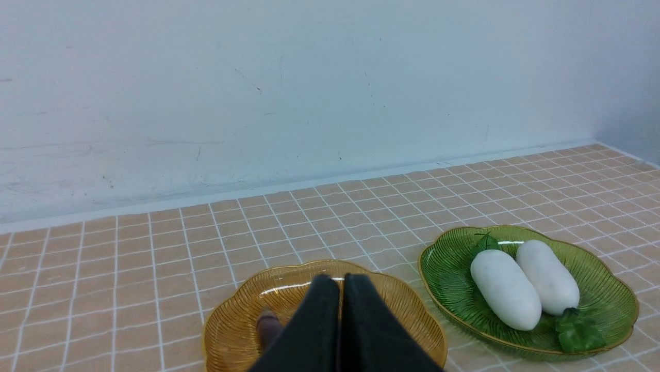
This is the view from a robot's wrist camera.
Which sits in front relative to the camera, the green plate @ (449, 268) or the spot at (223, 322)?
It's the spot at (223, 322).
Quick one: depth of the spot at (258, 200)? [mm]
I'd estimate 830 mm.
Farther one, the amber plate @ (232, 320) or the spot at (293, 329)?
The amber plate @ (232, 320) lies farther out.
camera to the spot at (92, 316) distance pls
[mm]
Estimated at 555 mm.
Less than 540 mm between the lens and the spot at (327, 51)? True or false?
False.
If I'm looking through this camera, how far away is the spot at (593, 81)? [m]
The depth is 1.07 m.
